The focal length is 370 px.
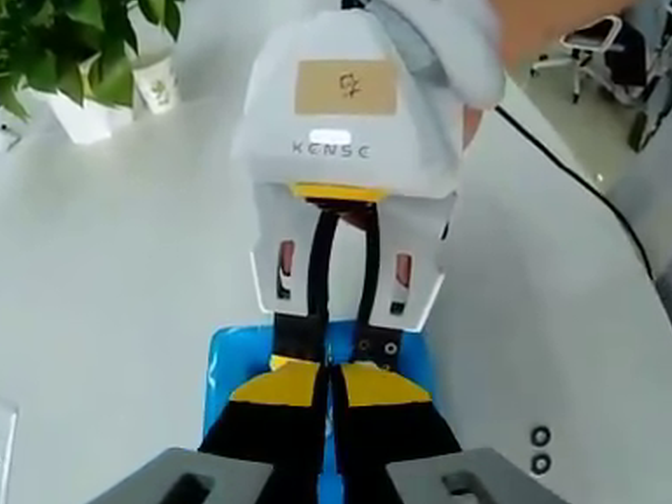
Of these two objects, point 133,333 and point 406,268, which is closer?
point 406,268

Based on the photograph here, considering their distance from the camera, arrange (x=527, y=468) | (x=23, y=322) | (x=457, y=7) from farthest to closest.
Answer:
(x=23, y=322) → (x=527, y=468) → (x=457, y=7)

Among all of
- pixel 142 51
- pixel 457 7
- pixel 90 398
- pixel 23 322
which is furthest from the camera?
pixel 142 51

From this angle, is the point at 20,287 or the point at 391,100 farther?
the point at 20,287

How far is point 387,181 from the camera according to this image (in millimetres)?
95

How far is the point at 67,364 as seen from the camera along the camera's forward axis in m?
0.24

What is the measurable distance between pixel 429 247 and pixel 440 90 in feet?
0.23

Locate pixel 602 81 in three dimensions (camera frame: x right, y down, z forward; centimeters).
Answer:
(169.9, -98.9, 168.5)

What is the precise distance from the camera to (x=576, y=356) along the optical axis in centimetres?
22.7

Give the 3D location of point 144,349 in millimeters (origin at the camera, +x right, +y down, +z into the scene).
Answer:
(-148, 81, 256)

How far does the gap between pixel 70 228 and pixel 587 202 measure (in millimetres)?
558

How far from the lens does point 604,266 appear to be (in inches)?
10.53

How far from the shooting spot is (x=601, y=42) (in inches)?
55.26

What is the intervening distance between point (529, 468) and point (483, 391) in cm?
6.7

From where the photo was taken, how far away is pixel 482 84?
88mm

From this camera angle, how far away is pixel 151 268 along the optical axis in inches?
11.95

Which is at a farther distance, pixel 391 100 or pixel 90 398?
pixel 90 398

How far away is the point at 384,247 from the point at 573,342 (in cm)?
19.3

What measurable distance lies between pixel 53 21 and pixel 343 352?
0.46m

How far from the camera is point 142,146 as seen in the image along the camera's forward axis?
42.0 cm

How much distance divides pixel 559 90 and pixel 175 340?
2.36 m

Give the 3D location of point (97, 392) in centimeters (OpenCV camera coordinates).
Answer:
(-18.3, 11.8, 23.1)

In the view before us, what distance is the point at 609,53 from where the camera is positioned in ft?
5.21
